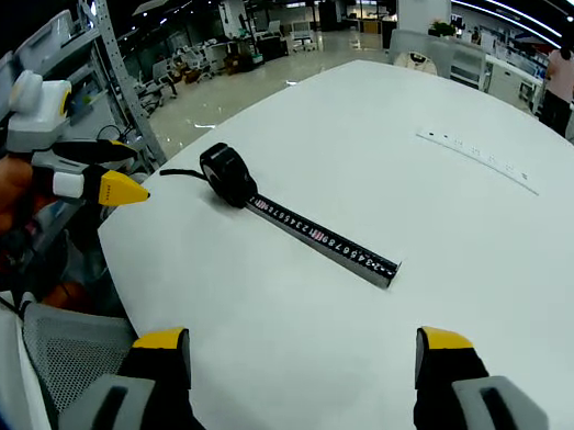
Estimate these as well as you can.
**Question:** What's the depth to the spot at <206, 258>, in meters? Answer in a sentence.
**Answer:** The spot at <206, 258> lies at roughly 0.296 meters from the camera.

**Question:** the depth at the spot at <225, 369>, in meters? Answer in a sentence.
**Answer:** From the lens, the spot at <225, 369> is about 0.199 meters away.

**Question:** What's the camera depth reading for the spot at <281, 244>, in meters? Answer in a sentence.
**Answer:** The range from the camera to the spot at <281, 244> is 0.290 meters.

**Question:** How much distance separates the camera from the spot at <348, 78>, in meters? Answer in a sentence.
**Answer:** The camera sees the spot at <348, 78> at a depth of 0.680 meters.

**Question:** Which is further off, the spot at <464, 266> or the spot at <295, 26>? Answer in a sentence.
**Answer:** Comparing the spot at <464, 266> with the spot at <295, 26>, the object at greater depth is the spot at <295, 26>.

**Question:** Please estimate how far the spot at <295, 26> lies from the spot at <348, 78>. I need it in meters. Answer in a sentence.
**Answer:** The straight-line distance between the spot at <295, 26> and the spot at <348, 78> is 5.699 meters.

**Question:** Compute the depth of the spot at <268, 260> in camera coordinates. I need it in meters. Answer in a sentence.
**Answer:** From the lens, the spot at <268, 260> is about 0.278 meters away.

